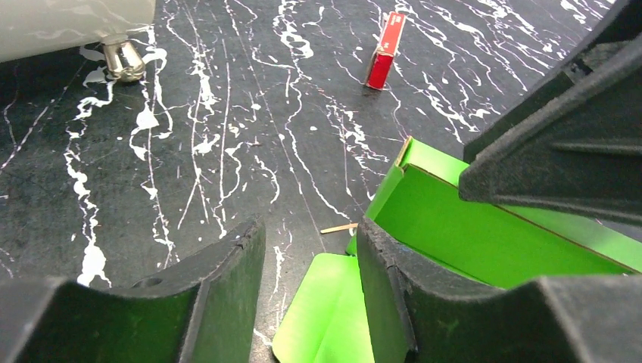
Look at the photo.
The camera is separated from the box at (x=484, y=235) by 145 mm.
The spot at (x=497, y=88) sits 328 mm from the camera.
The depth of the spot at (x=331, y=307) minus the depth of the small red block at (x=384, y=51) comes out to -102 mm.
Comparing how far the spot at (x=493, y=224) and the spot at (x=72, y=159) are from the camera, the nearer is the spot at (x=493, y=224).
